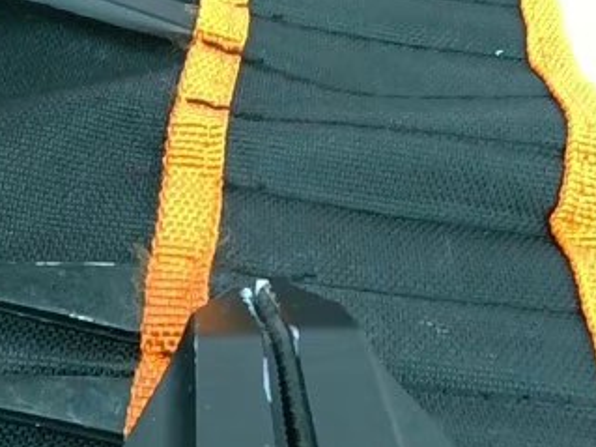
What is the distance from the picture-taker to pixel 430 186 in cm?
12.1

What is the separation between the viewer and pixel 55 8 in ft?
0.436

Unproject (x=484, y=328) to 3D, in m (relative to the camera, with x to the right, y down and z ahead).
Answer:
(0.027, 0.015, 0.111)

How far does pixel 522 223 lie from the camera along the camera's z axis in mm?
122

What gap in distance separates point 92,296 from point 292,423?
1.88 inches

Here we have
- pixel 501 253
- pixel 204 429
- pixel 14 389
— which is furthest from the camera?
pixel 501 253

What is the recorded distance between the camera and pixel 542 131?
13.1cm

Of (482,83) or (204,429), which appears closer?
(204,429)

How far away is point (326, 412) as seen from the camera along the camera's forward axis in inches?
2.60

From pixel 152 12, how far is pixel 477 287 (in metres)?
0.075

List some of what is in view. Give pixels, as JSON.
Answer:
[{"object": "orange band", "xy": [197, 167]}]

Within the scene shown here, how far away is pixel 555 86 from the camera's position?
0.463ft

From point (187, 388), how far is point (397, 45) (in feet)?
0.314

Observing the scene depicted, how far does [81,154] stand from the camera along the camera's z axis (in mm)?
119

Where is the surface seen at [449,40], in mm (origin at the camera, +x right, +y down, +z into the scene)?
(29, -35, 149)

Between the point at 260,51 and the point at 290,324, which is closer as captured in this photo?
the point at 290,324

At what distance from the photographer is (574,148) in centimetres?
12.8
